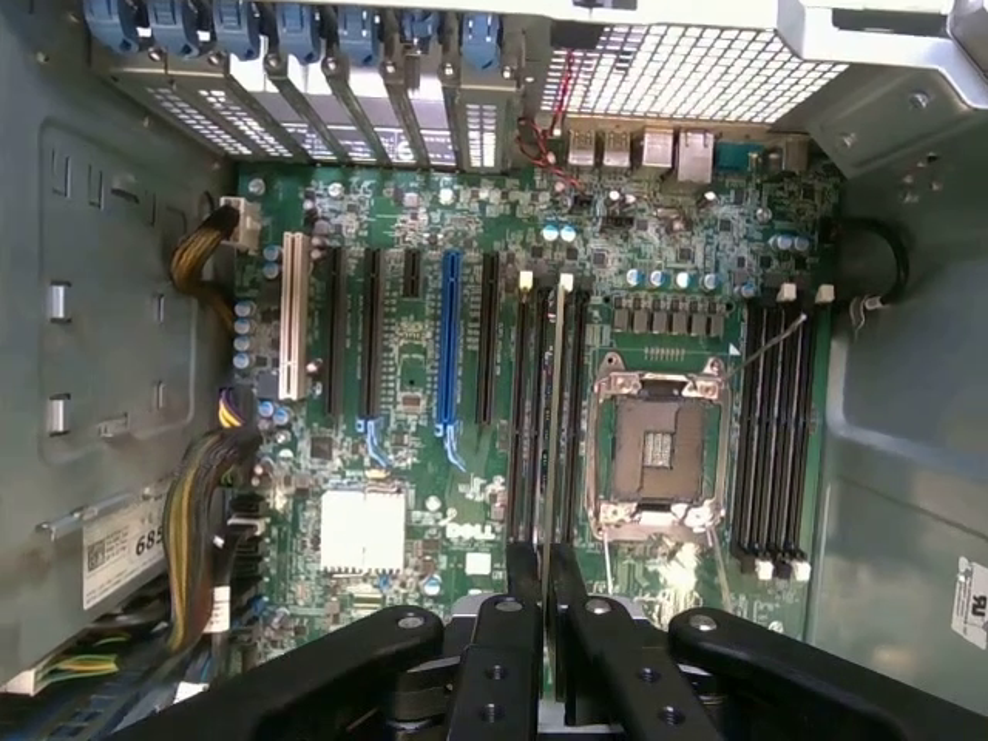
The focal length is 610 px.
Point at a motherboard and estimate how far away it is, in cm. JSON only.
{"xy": [482, 363], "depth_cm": 32.2}
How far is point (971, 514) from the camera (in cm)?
23.1
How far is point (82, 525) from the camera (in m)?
0.220
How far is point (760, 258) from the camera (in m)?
0.324
